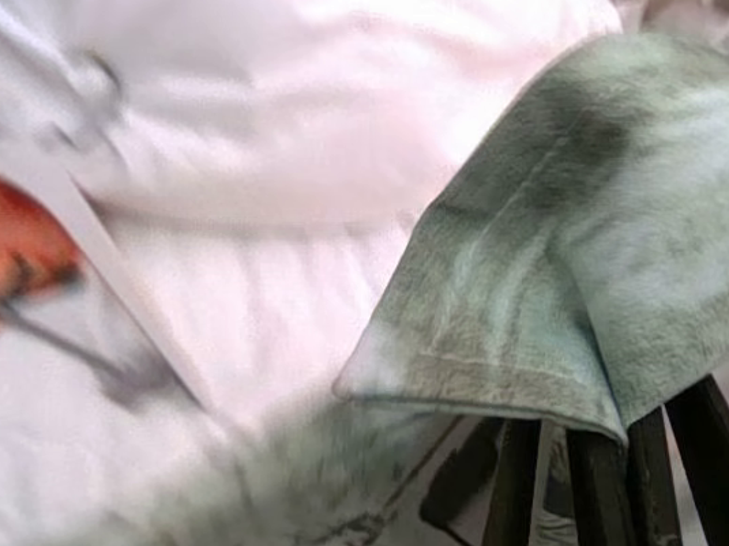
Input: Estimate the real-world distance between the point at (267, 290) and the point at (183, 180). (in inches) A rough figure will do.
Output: About 5 inches apart.
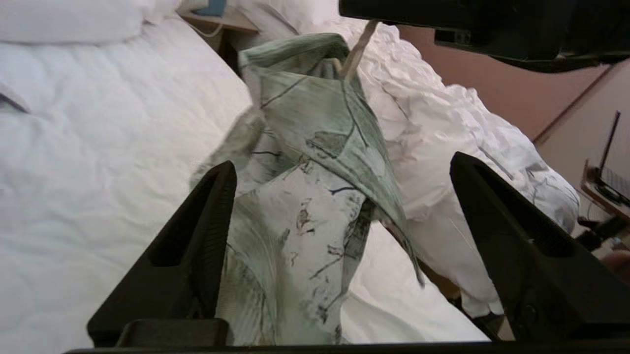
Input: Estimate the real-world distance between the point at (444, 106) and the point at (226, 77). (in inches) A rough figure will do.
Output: About 27 inches apart.
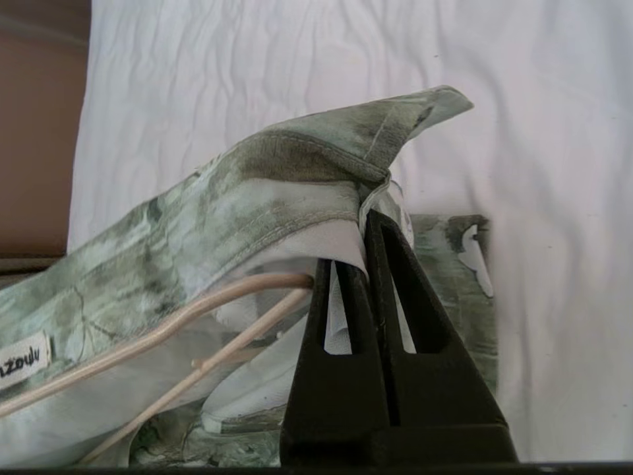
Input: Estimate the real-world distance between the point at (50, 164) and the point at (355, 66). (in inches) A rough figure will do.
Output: About 60 inches apart.
